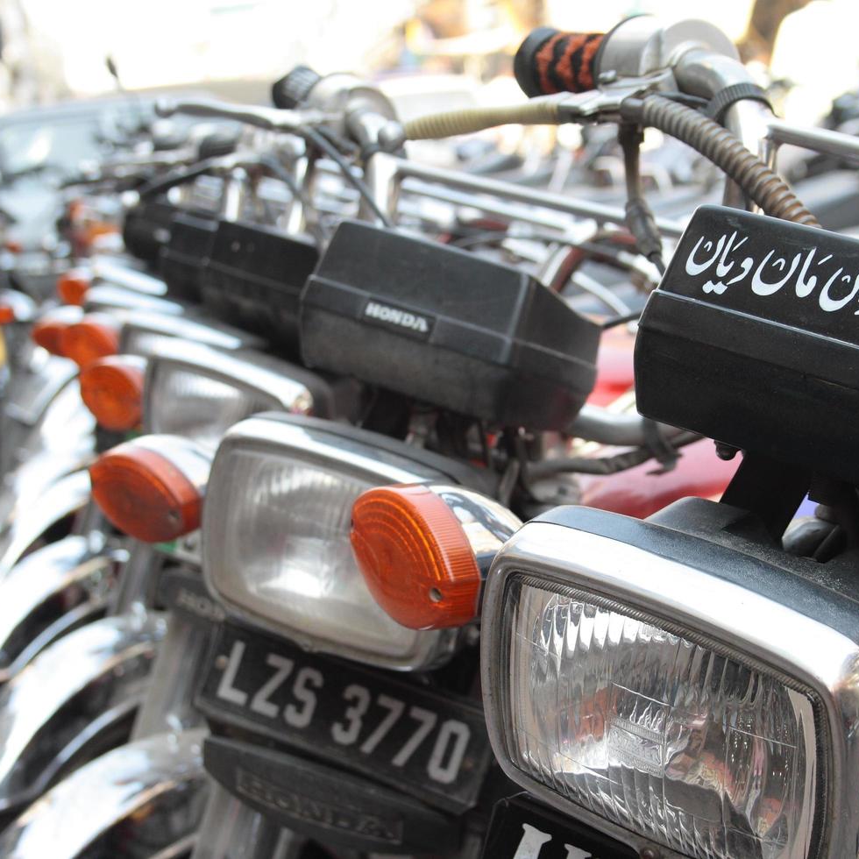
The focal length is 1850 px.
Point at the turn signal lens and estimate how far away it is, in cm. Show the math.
Location: (415, 557)
Opposite edges: (372, 490), (457, 625)
Size in pixels = √((457 - 372)² + (625 - 490)²) = 160 px
Real size ≈ 8.2 cm
Distance = focal length · real size / size in pixels = 1850 · 8.2 / 160 = 94.8 cm
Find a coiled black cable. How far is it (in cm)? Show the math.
Location: (720, 152)
Opposite edges: (629, 98), (817, 222)
Size in pixels = √((817 - 629)² + (222 - 98)²) = 225 px
Real size ≈ 11.3 cm
Distance = focal length · real size / size in pixels = 1850 · 11.3 / 225 = 92.9 cm
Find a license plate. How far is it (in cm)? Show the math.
Location: (351, 718)
Opposite edges: (209, 663), (487, 769)
Size in pixels = √((487 - 209)² + (769 - 663)²) = 298 px
Real size ≈ 17.6 cm
Distance = focal length · real size / size in pixels = 1850 · 17.6 / 298 = 109.3 cm
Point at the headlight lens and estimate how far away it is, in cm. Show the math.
Location: (306, 541)
Opposite edges: (238, 425), (380, 664)
Size in pixels = √((380 - 238)² + (664 - 425)²) = 278 px
Real size ≈ 15.9 cm
Distance = focal length · real size / size in pixels = 1850 · 15.9 / 278 = 105.8 cm
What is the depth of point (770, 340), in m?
0.832
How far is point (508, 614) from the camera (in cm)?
86.8
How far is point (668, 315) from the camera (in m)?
0.861
